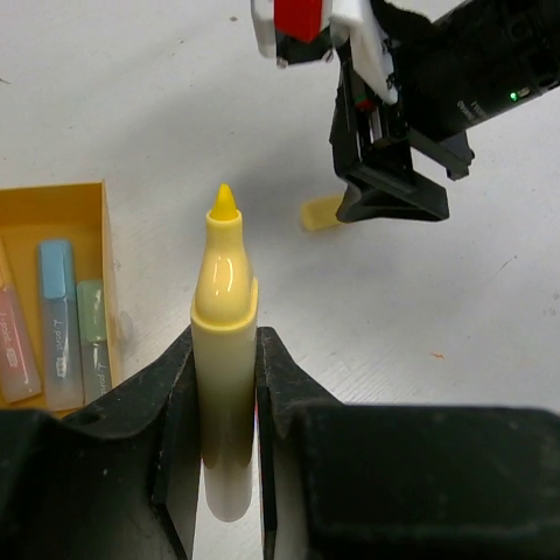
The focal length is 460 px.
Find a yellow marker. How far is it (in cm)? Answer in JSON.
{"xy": [225, 302], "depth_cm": 9.5}
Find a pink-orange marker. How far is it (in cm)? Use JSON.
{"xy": [5, 323], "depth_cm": 29.6}
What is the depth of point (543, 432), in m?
0.034
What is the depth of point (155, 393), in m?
0.089
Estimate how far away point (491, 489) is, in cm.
3.0
